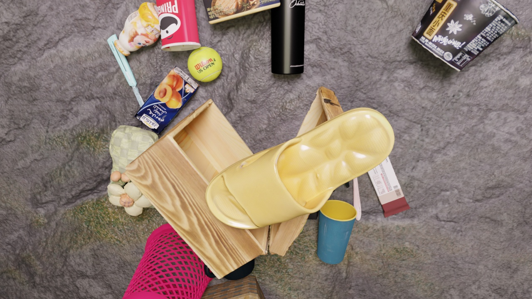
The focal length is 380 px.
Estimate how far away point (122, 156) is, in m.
0.729
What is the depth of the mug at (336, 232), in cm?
81.5
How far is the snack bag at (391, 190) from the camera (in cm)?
79.5
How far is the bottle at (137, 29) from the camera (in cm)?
71.7
